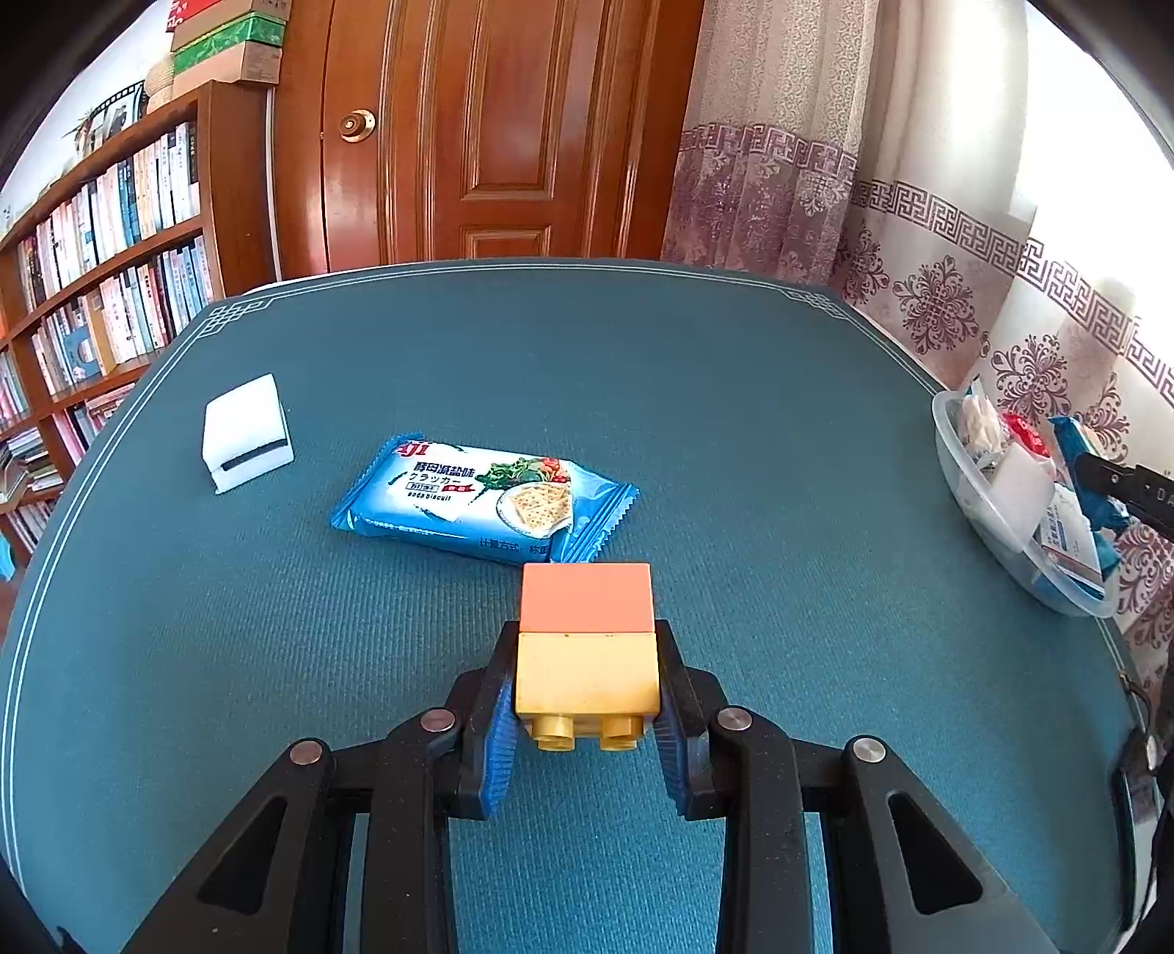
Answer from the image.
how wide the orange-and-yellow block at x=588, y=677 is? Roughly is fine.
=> 3 cm.
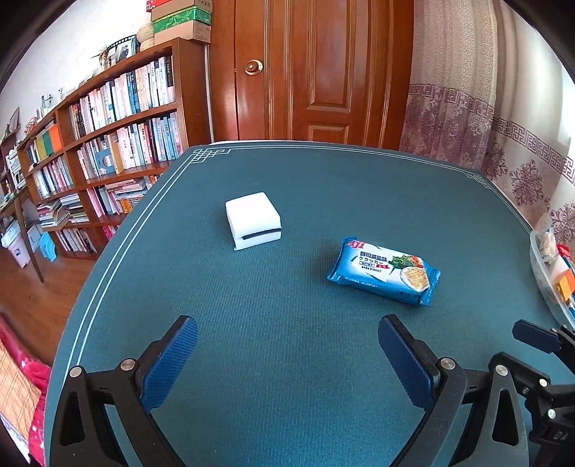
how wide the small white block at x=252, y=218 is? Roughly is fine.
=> 5 cm.
